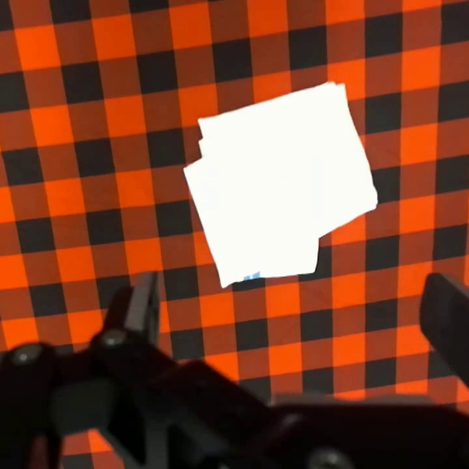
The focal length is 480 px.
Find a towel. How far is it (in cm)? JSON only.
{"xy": [282, 182], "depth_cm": 55.0}
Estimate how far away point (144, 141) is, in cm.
53.5
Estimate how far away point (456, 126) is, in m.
0.535
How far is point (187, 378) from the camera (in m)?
0.095
